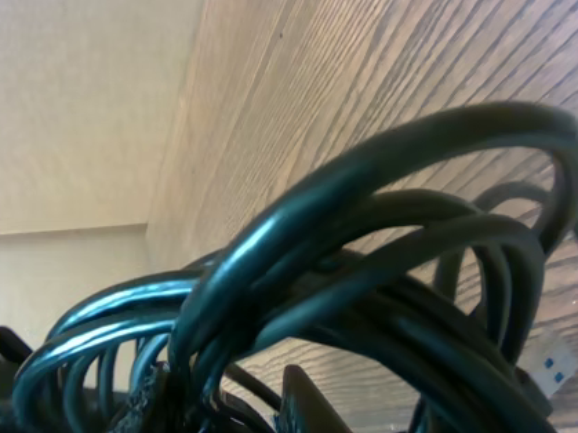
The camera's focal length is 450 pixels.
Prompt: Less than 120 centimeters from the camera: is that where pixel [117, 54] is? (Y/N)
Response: Y

